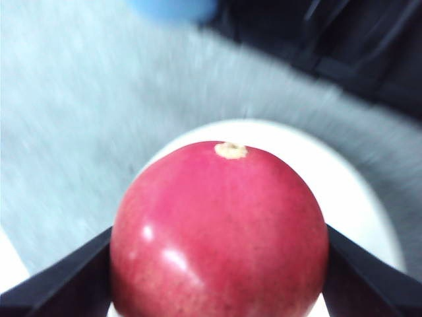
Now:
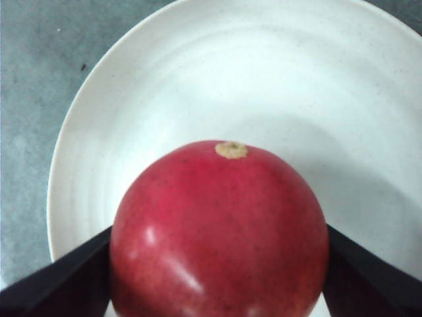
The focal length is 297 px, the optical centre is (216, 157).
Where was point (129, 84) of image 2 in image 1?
hidden
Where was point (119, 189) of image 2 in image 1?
hidden
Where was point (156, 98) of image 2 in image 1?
hidden
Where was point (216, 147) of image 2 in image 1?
moved
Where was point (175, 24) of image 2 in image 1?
hidden
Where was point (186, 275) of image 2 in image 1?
moved
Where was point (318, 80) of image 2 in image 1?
hidden
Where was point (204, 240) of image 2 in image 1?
moved
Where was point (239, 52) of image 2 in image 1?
hidden
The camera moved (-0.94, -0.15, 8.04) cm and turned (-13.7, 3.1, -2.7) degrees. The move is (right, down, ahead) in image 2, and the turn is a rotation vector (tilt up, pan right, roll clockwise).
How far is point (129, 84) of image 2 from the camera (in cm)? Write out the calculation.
In image 1: hidden, so can't triangulate
Estimated depth: about 16.3 cm
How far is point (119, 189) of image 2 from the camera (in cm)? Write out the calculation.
In image 1: hidden, so can't triangulate
Estimated depth: about 17.3 cm
